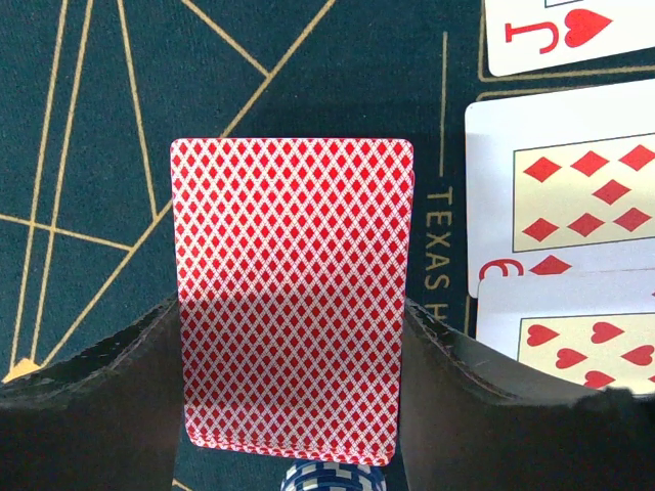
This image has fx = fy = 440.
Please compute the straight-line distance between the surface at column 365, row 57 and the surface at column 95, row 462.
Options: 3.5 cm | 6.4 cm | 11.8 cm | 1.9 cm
11.8 cm
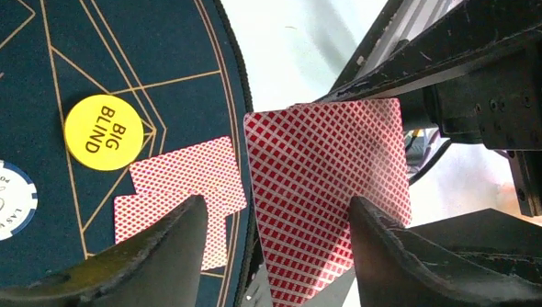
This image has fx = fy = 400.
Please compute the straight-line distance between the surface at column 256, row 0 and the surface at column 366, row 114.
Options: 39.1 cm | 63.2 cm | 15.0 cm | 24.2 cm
24.2 cm
